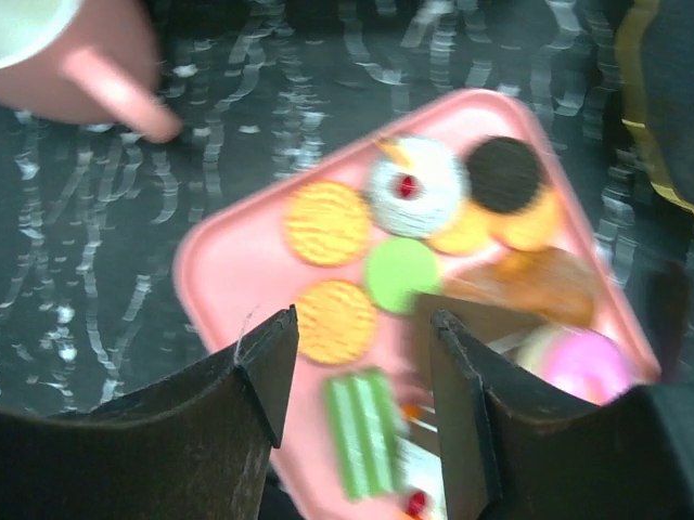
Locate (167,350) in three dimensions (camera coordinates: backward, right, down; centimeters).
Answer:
(-27.6, -10.2, 5.2)

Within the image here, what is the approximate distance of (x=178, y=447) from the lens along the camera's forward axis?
69mm

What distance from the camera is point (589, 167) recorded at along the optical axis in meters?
0.278

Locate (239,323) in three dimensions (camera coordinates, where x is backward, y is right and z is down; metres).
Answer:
(-0.275, -0.061, 0.036)

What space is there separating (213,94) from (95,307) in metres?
0.138

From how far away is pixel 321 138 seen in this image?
0.907 ft

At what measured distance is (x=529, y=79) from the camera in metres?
0.277

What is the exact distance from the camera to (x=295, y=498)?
0.273 meters

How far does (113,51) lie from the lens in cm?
20.7

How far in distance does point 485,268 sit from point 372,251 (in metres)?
0.067

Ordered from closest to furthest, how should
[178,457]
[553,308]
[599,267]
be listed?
1. [178,457]
2. [553,308]
3. [599,267]

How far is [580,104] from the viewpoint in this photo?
0.277m

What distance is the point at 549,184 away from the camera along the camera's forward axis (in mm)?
265

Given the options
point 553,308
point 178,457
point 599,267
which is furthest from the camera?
point 599,267

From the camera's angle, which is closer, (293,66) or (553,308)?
(553,308)

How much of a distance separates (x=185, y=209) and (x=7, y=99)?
0.095 meters

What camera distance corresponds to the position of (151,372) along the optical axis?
0.906 feet

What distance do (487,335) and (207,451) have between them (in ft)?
0.617

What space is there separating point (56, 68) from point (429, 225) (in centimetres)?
17.7

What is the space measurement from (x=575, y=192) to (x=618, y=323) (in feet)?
0.278

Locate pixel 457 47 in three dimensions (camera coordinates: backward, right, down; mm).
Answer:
(-277, 66, -127)

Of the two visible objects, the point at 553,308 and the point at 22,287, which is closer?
the point at 553,308
